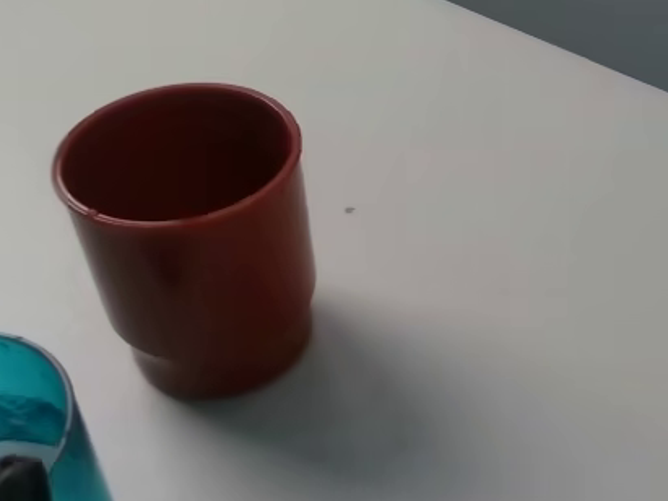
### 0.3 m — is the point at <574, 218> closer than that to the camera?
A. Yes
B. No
B.

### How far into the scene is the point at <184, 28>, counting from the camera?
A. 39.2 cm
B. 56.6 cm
B.

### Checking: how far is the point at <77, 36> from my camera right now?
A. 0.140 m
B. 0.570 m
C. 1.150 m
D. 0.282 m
B.

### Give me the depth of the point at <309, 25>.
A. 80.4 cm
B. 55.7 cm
B.

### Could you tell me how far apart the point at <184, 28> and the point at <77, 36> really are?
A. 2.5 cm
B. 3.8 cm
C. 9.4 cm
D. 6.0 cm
D.

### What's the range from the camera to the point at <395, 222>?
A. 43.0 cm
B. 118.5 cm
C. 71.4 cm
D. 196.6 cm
A.

